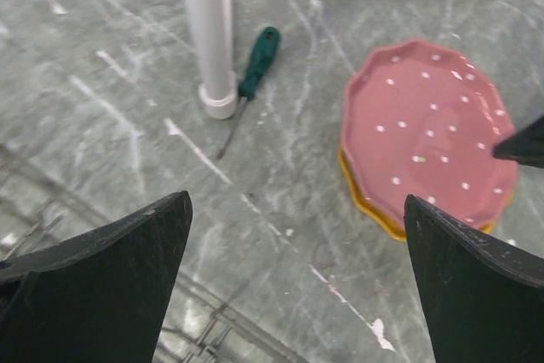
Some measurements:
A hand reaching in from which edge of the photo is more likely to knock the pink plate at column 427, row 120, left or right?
Right
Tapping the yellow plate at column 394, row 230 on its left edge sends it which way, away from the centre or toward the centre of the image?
Away from the centre
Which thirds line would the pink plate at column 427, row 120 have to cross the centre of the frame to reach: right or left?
Left
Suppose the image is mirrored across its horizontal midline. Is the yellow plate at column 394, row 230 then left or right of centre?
Right
